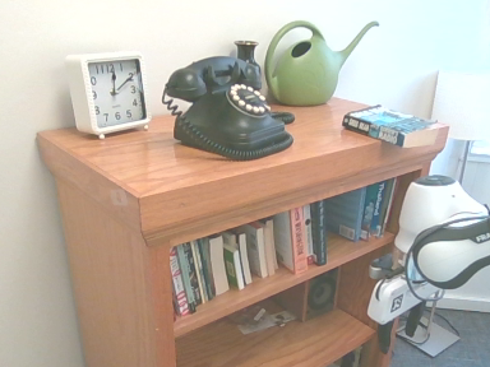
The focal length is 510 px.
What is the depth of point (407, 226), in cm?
87.1
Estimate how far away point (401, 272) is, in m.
0.90
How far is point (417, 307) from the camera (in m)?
1.01
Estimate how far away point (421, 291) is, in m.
0.96
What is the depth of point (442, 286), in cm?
77.4
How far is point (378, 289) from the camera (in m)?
0.88
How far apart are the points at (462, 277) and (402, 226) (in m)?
0.17
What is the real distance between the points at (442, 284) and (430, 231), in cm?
8.3
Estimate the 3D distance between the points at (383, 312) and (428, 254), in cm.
17.3
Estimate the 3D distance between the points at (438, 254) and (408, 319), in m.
0.32
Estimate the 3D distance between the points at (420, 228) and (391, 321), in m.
0.19
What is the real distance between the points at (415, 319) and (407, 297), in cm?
11.3
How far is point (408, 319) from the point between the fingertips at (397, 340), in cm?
5.1
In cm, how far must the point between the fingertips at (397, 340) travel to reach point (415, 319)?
5.6
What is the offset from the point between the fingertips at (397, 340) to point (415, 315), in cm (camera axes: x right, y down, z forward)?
3.5, -5.2, -0.3
